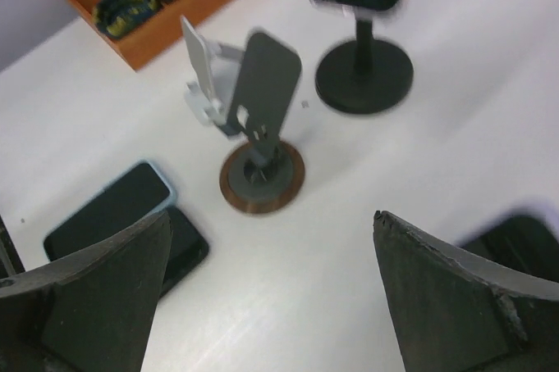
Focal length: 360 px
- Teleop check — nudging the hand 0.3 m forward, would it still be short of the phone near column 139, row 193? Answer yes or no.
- no
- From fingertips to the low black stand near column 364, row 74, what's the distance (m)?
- The low black stand near column 364, row 74 is 0.307 m away.
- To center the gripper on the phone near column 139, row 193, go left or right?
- left
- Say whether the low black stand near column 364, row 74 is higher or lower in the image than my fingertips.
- In the image, the low black stand near column 364, row 74 appears higher than the fingertips.
